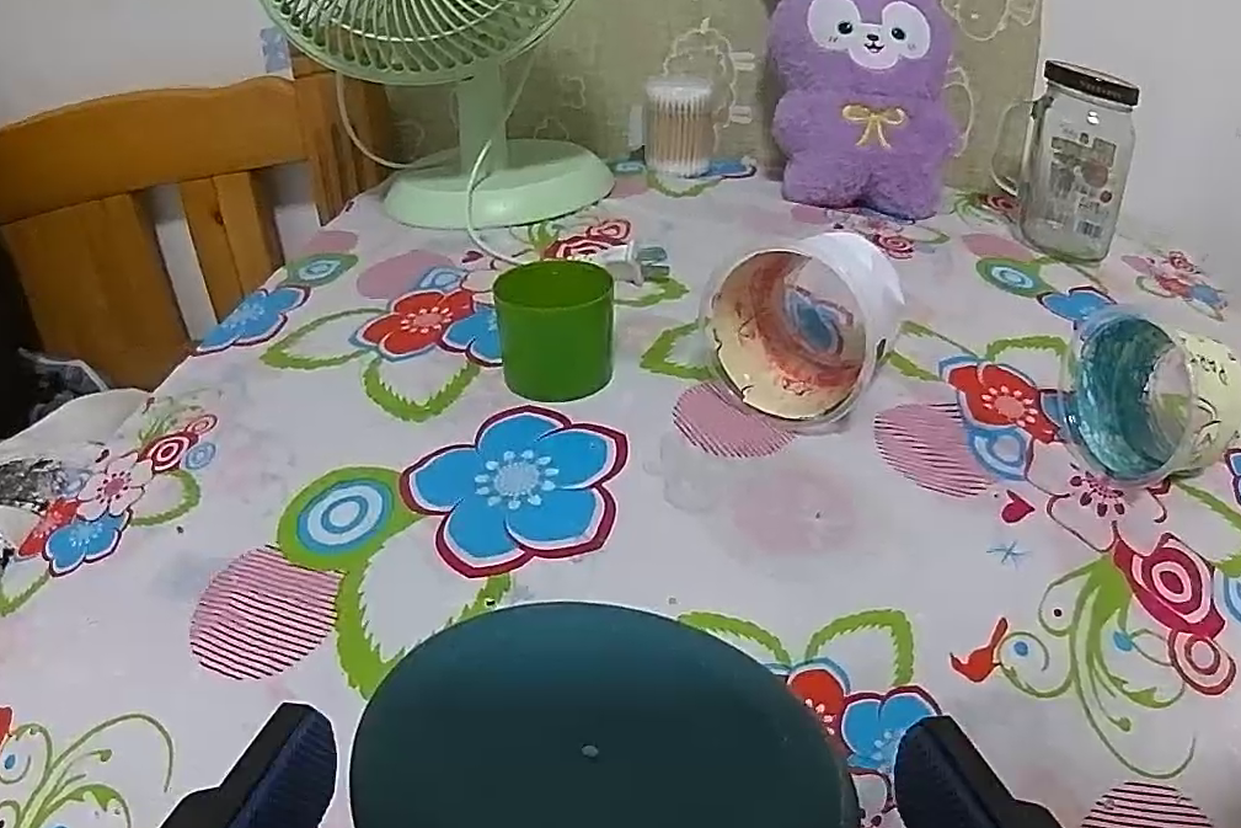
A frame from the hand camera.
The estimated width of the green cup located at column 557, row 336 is 5 cm.
